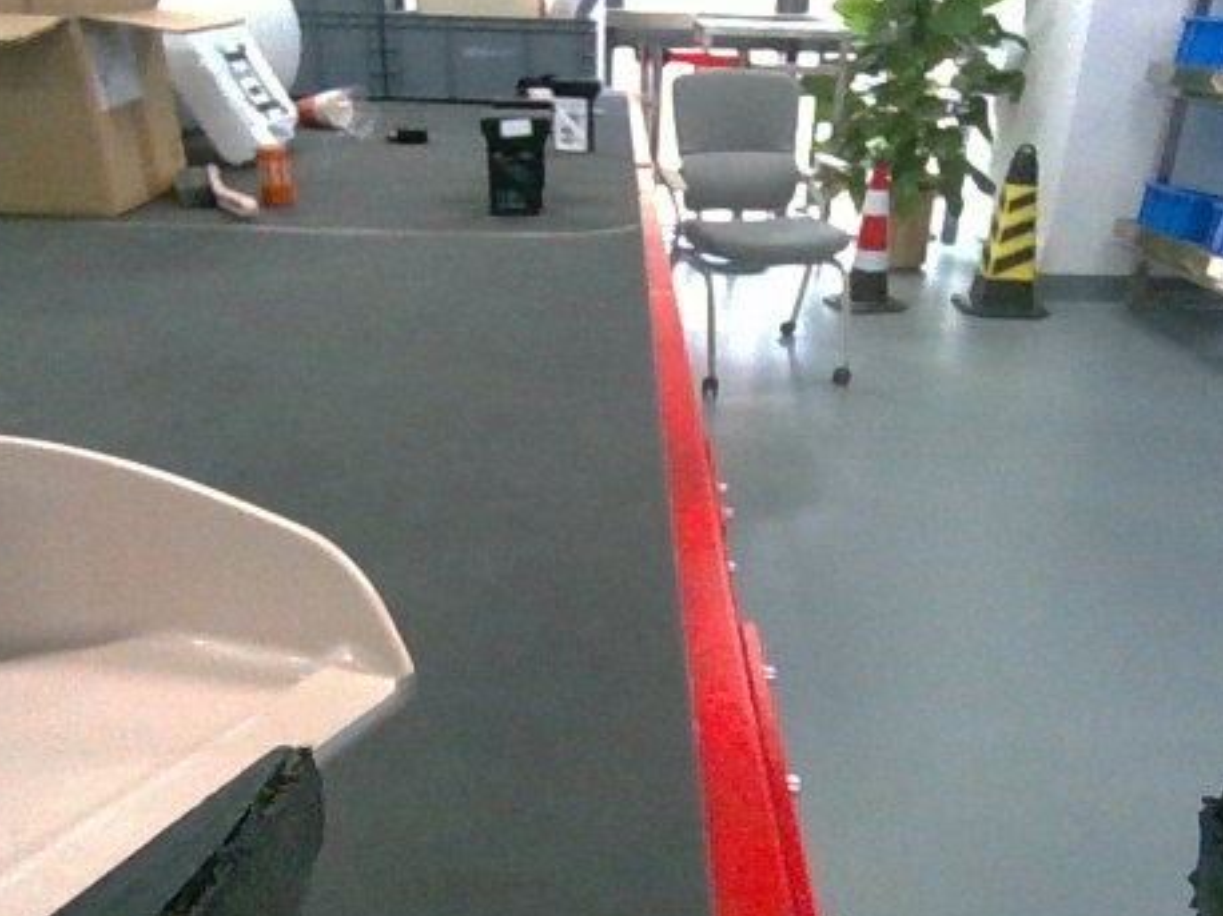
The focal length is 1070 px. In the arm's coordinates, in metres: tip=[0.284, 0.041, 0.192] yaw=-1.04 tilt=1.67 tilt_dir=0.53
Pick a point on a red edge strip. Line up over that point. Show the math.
Red edge strip: pixel (708, 679)
Going straight down, the gripper lands: below the image
Offset right in the image ≈ 0.005 m
Offset up in the image ≈ 0.378 m
Image right, in the arm's axes = (cos(yaw), sin(yaw)) = (cos(-1.04), sin(-1.04)) = (0.506, -0.862)
Image up, in the arm's axes = (-sin(yaw), cos(yaw)) = (0.862, 0.506)
Move = offset right × image right + offset up × image up = 0.005 × (0.506, -0.862) + 0.378 × (0.862, 0.506) = (0.328, 0.187) m
Target = tip + move = (0.284, 0.041) + (0.328, 0.187) = (0.612, 0.228) m
Length of the move = √(0.328² + 0.187²) = 0.378 m
Lined up before the move (within 0.02 m)? 0.378 ≥ 0.02, so no
